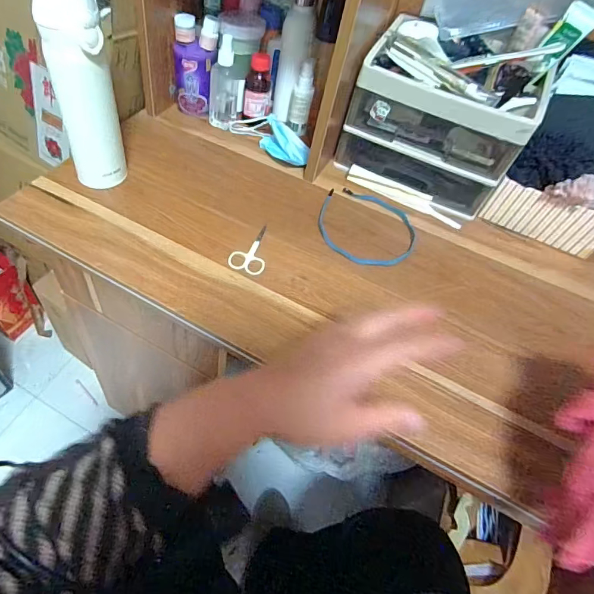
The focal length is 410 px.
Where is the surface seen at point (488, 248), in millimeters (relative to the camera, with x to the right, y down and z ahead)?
(249, -67, 576)

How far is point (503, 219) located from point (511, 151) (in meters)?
0.101

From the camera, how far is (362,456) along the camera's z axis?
886 millimetres

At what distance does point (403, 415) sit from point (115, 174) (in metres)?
0.441

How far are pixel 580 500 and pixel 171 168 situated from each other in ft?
1.783

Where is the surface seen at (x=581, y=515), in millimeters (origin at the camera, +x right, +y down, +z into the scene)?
(188, 144, 315)

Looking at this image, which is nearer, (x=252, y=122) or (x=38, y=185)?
(x=38, y=185)

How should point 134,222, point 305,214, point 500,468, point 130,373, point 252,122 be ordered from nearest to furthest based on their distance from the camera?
point 500,468 → point 134,222 → point 305,214 → point 252,122 → point 130,373

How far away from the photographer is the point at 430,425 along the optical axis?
1.346ft

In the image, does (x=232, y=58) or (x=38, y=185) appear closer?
(x=38, y=185)

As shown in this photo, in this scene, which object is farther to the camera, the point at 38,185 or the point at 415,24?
the point at 415,24

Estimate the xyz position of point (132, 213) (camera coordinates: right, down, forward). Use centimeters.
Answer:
(-20.8, -10.6, 48.8)

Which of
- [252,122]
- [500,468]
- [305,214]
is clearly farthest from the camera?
[252,122]

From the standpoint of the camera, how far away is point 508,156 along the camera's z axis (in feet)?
1.739

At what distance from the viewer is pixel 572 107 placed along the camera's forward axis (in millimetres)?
490

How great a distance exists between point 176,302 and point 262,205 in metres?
0.185

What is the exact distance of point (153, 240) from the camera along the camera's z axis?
18.55 inches

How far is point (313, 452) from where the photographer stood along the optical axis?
2.927 feet

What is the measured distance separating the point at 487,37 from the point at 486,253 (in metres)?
0.284

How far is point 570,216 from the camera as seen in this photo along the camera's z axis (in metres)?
0.554

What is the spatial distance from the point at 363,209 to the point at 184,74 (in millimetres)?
343

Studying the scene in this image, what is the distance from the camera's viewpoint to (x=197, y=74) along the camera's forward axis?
586 millimetres

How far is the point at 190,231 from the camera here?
493 mm
